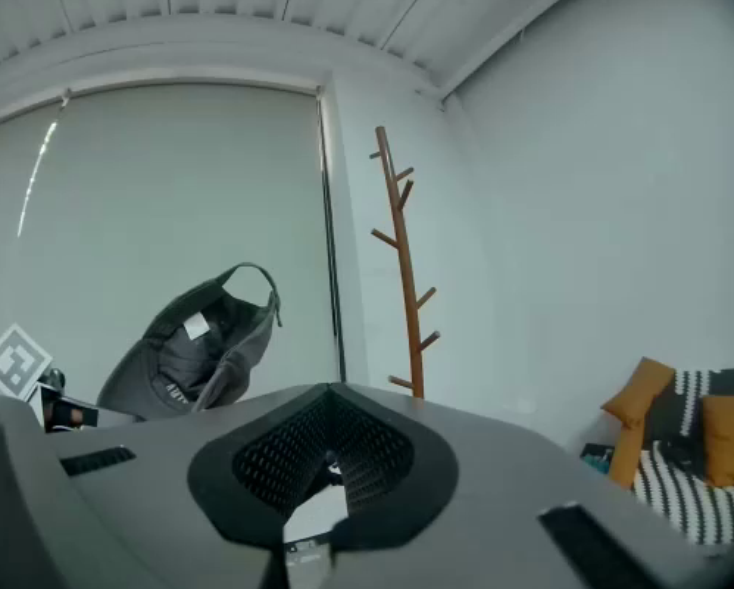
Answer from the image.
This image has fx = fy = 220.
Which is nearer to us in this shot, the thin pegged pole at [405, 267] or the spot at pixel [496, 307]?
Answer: thin pegged pole at [405, 267]
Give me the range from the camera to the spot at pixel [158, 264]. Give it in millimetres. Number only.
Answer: 687
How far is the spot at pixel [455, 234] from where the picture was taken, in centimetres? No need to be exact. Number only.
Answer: 117
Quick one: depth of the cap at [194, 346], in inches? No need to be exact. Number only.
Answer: 10
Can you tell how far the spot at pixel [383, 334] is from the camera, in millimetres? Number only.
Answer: 905
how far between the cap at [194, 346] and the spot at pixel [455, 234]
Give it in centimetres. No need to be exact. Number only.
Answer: 124
